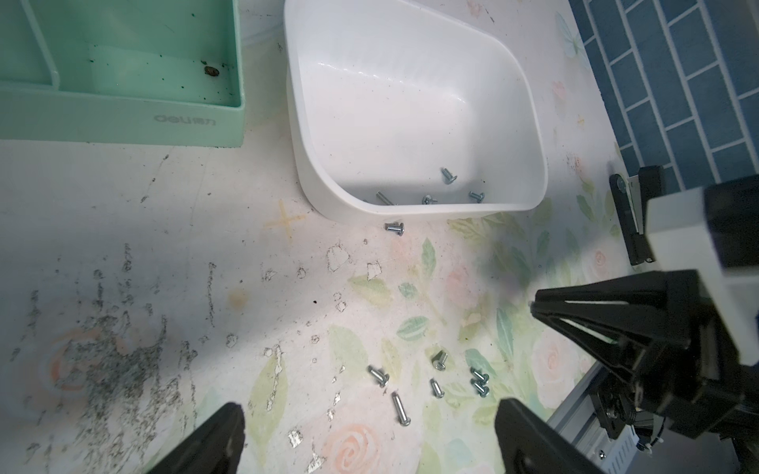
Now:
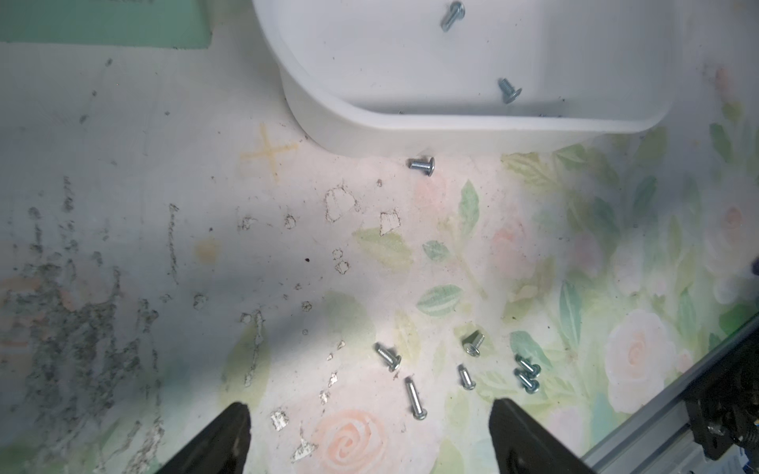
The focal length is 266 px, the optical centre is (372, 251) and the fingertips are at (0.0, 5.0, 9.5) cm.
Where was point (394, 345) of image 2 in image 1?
[382, 366]
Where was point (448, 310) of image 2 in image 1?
[420, 335]
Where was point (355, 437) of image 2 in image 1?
[356, 447]
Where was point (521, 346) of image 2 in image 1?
[473, 361]
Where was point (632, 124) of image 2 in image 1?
[524, 204]
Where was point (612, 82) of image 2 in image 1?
[511, 174]
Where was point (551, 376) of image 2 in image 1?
[496, 383]
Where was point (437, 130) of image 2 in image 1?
[407, 214]
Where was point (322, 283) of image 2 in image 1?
[326, 320]
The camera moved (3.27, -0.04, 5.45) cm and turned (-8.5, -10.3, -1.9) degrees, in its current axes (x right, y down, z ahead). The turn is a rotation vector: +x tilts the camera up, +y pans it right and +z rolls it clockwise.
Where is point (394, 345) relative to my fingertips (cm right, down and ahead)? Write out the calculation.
Same point in image 1: (382, 366)
Lens distortion: small
Corrected for the turn = (382, 366) rotated by (8.5, 10.3, 1.9) degrees = (426, 325)
Disparity in x = 426 - 394 = 32 px
Pixels from centre = 426 - 372 = 54 px
Depth = (focal length * move right - pixels from centre * move ahead) / disparity = (266 * 3.27 - 54 * 5.45) / 32 = (869.82 - 294.3) / 32 = 575.52 / 32 = 18.0 cm
Right of the camera ≈ 1.5 cm
Down from the camera ≈ 5.9 cm
From the fingertips = (right, down, depth) - fingertips = (1.5, 5.9, 18.0) - (0.0, 5.0, 9.5) = (1.5, 0.9, 8.5) cm
Between the fingers? no
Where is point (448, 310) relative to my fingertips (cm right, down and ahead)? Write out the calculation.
Same point in image 1: (420, 335)
Lens distortion: small
Corrected for the turn = (420, 335) rotated by (8.5, 10.3, 1.9) degrees = (467, 298)
Disparity in x = 467 - 448 = 19 px
Pixels from centre = 467 - 372 = 95 px
Depth = (focal length * move right - pixels from centre * move ahead) / disparity = (266 * 3.27 - 95 * 5.45) / 19 = (869.82 - 517.75) / 19 = 352.07 / 19 = 18.5 cm
Right of the camera ≈ 5.3 cm
Down from the camera ≈ 3.8 cm
From the fingertips = (right, down, depth) - fingertips = (5.3, 3.8, 18.5) - (0.0, 5.0, 9.5) = (5.3, -1.2, 9.0) cm
Between the fingers? no
